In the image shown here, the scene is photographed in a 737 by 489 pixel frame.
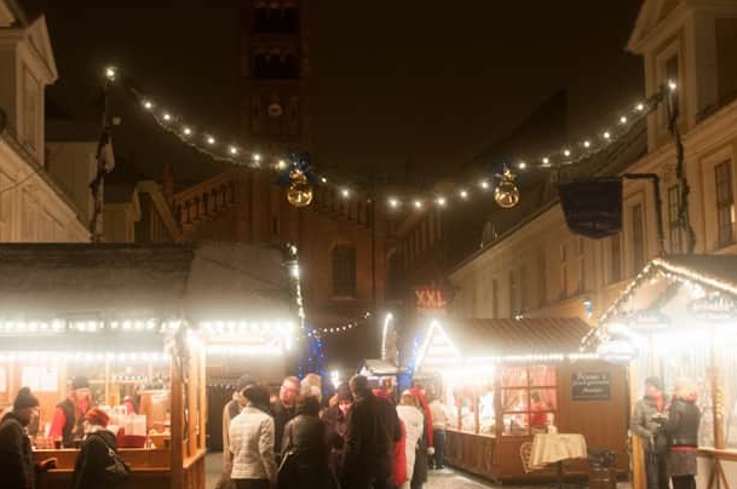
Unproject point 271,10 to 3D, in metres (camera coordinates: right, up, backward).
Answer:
(-5.53, 13.40, -64.33)

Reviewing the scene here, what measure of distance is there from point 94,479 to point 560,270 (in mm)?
24251

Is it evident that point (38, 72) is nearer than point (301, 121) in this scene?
Yes

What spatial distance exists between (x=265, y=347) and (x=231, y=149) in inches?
147

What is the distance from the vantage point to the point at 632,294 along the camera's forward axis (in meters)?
16.3

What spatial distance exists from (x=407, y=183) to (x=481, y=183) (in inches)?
1770

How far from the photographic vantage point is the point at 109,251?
534 inches

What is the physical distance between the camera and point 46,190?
27454 millimetres

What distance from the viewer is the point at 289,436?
12127 millimetres

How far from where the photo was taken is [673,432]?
1455 centimetres

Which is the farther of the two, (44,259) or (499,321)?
(499,321)

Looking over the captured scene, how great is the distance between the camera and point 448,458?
27.5 m

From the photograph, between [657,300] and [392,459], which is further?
[657,300]

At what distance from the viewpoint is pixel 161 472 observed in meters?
11.9

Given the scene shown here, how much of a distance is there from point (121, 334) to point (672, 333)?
8123 mm

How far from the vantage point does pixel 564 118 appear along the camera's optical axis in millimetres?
46310

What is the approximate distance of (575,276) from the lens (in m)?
32.3

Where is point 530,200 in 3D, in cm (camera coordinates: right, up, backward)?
(591, 161, -4068)

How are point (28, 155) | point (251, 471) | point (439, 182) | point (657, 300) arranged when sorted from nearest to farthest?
1. point (251, 471)
2. point (657, 300)
3. point (28, 155)
4. point (439, 182)

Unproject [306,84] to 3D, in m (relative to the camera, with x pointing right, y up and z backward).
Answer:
(-3.48, 9.08, -63.65)

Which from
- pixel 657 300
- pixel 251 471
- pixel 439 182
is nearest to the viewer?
pixel 251 471

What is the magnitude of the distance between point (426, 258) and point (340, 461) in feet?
159

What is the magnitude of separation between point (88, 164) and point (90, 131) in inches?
40.9
